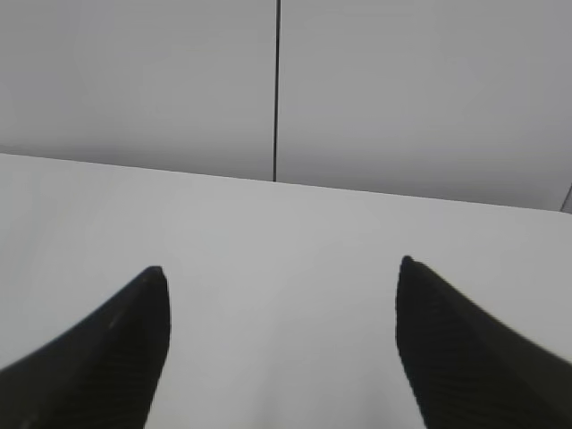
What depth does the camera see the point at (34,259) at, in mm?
424 mm.

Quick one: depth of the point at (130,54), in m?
0.514 m.

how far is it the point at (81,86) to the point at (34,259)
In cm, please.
22.8 cm.

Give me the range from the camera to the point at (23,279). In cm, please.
40.3 cm.

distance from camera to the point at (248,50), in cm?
49.9 cm.

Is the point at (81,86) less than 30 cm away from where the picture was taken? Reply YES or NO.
NO.

